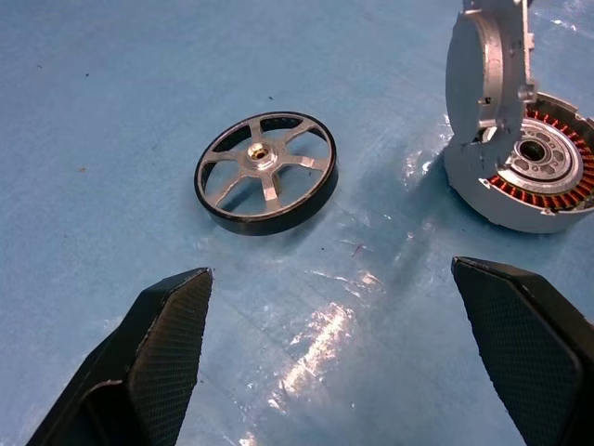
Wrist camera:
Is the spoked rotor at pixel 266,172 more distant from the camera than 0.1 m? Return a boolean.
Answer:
true
